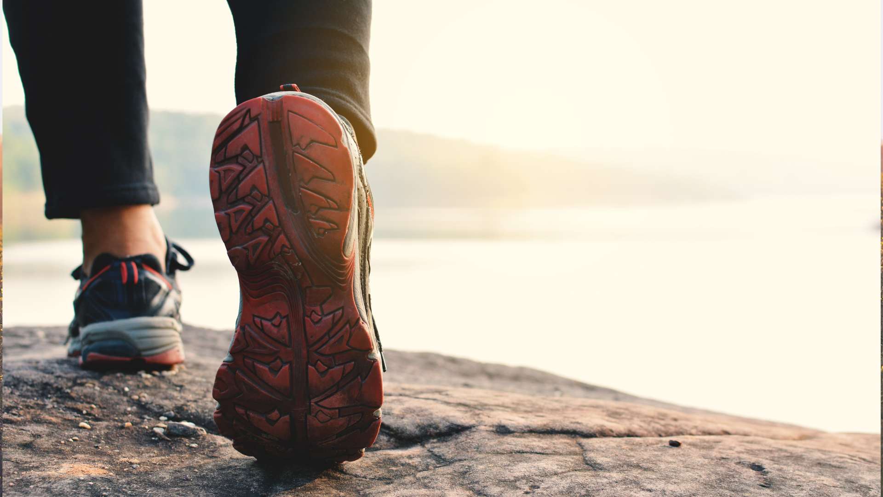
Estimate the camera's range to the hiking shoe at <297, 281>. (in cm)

56.3

